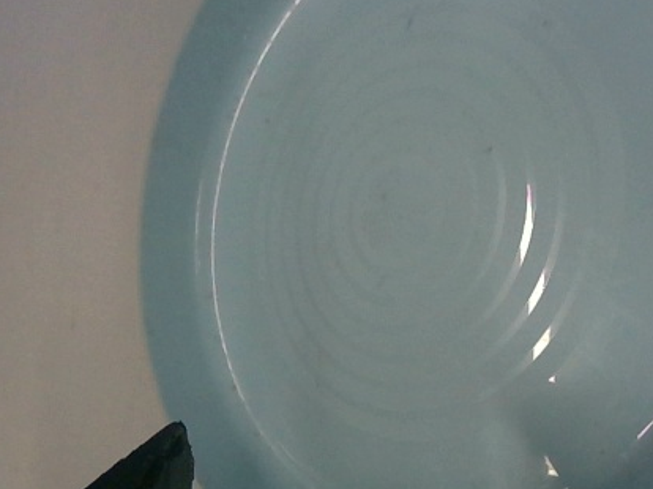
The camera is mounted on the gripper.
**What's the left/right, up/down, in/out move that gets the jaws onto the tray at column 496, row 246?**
1.3 cm right, 1.1 cm up, 5.3 cm forward

